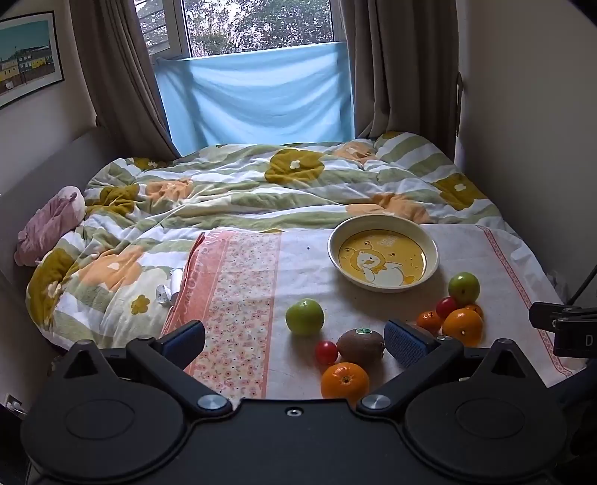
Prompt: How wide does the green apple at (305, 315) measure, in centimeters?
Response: 5.4

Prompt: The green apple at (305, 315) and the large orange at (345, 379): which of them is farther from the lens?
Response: green apple

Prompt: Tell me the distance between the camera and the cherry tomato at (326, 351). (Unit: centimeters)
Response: 34.8

